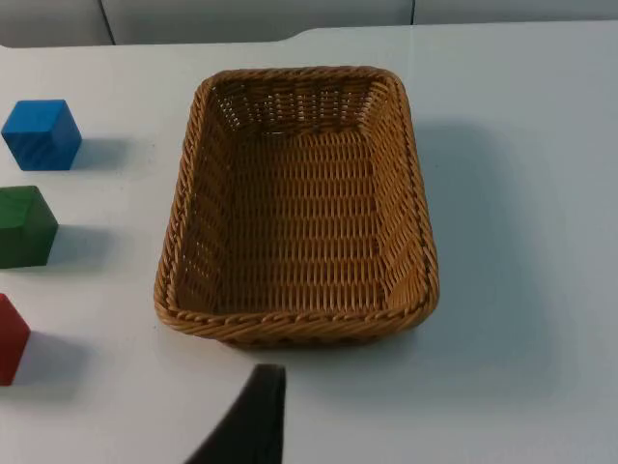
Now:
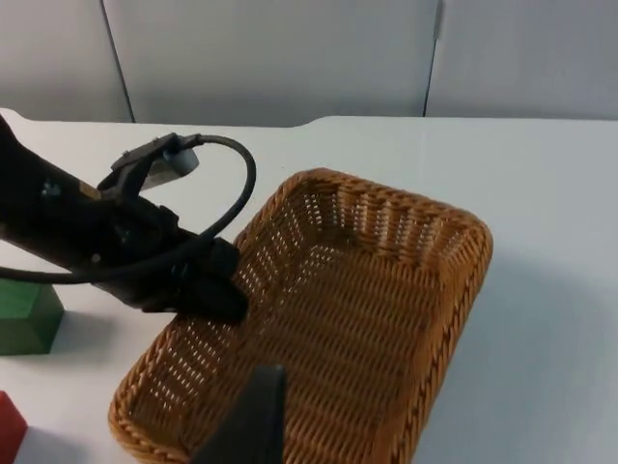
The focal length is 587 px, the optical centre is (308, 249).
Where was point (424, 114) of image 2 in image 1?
[412, 22]
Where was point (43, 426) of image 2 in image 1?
[46, 331]
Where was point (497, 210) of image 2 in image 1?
[489, 110]
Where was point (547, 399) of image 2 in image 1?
[541, 282]
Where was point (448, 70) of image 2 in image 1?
out of view
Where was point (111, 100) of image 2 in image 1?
[89, 22]
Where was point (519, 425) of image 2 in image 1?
[514, 307]
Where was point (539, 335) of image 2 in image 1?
[532, 225]
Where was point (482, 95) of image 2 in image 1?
[470, 0]
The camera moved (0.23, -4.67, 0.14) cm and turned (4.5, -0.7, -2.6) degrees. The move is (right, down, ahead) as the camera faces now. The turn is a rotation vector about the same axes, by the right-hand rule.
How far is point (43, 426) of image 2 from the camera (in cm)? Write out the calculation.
Same point in image 1: (46, 331)
Lens distortion: small
With the camera's turn undone = (46, 331) rotated by (-4.5, 0.7, 2.6) degrees = (47, 366)
Shift in y = 366 - 426 = -60 px
Pixels from centre = 366 - 249 = 117 px
Depth = (focal length * move down - pixels from centre * move ahead) / shift = (587 * (-4.67) - 117 * 0.14) / (-60) = (-2741.29 - 16.38) / (-60) = -2757.67 / (-60) = 46.0 cm
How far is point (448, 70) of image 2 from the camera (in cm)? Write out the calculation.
Same point in image 1: out of view, so can't triangulate
Estimated depth ~ 77.6 cm
